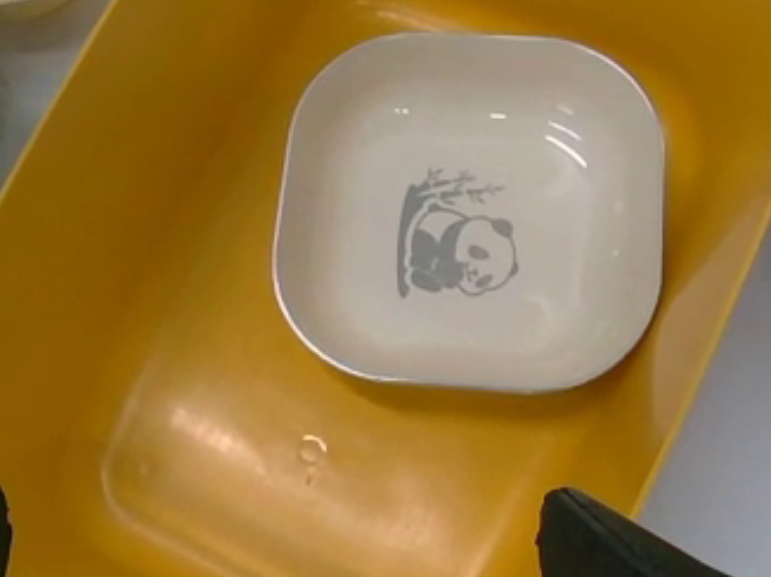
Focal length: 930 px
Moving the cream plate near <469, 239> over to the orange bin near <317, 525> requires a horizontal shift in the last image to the left.
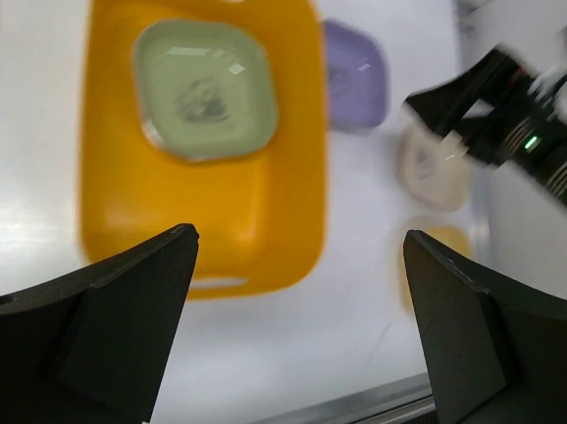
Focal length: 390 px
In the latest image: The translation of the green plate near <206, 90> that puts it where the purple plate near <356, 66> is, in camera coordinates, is 18.3 centimeters right, 7.7 centimeters up and 15.2 centimeters forward.
